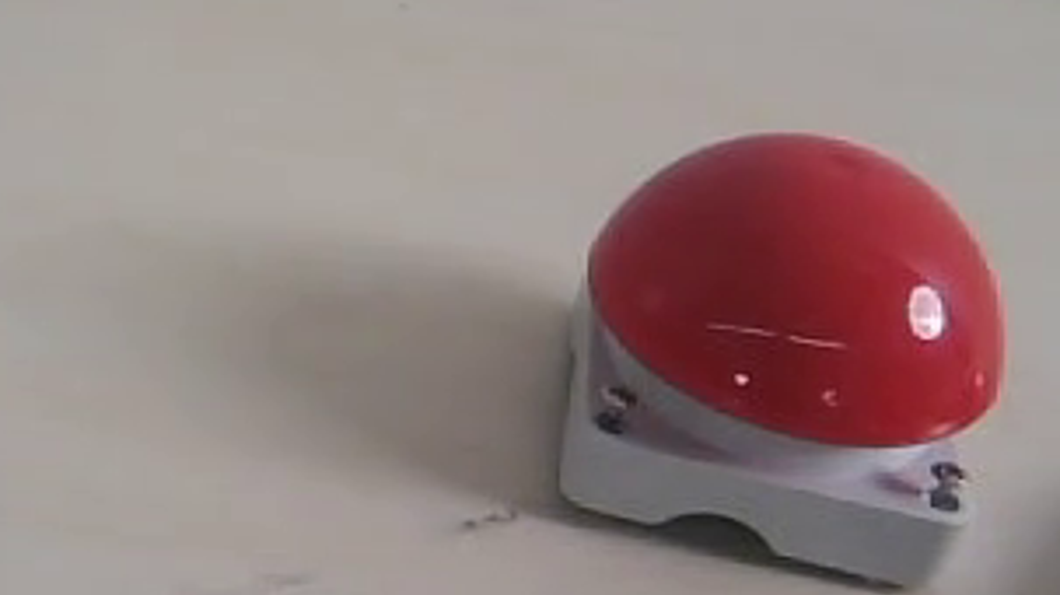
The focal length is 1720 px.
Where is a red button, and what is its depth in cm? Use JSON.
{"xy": [781, 274], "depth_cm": 35.2}
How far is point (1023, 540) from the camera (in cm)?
39.7
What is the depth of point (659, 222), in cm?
36.9
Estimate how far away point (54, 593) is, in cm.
35.8
